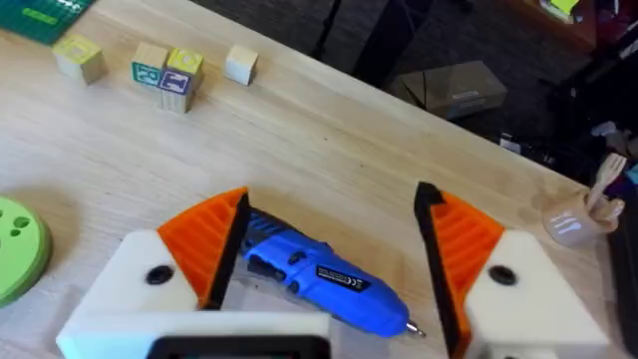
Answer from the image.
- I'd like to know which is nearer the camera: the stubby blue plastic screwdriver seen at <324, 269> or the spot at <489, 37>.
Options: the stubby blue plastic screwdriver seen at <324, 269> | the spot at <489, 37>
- the stubby blue plastic screwdriver seen at <324, 269>
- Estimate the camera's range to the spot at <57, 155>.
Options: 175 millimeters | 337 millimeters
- 337 millimeters
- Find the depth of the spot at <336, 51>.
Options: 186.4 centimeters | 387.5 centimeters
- 186.4 centimeters
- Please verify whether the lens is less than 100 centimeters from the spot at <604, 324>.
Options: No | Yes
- Yes
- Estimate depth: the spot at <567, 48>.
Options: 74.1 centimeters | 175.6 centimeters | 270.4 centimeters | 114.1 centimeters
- 270.4 centimeters
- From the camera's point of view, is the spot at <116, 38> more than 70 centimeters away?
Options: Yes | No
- No
